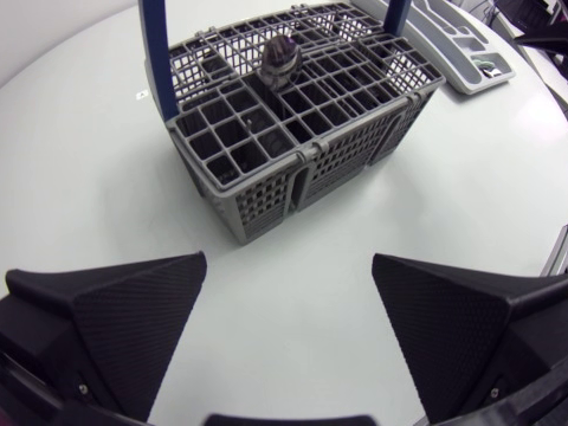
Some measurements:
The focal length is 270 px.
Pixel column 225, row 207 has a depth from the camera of 6.1 inches.
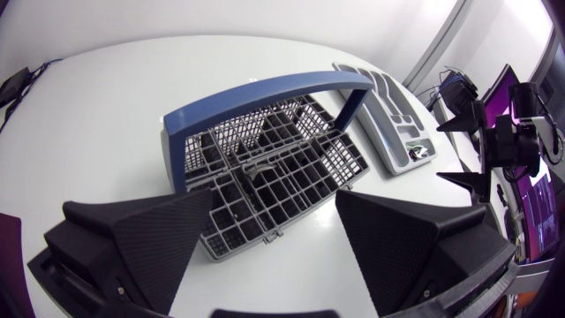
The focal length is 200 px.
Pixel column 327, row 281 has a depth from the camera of 9.8 inches.
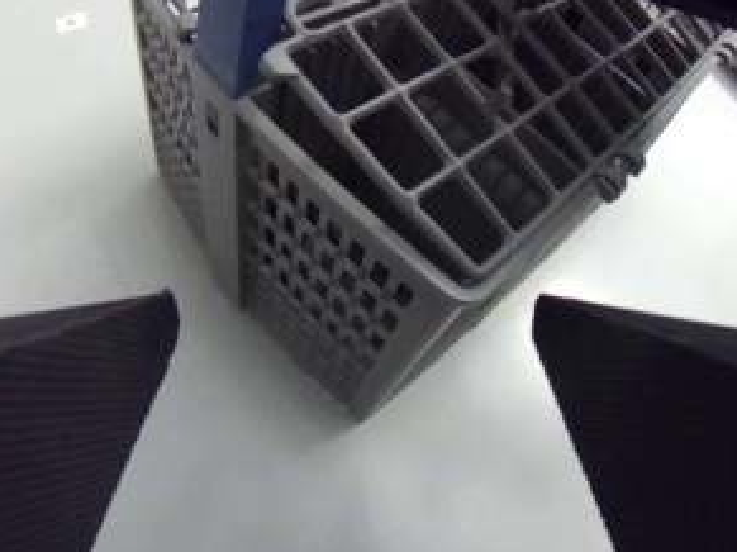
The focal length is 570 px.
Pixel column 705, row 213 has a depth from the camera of 11.7 inches.
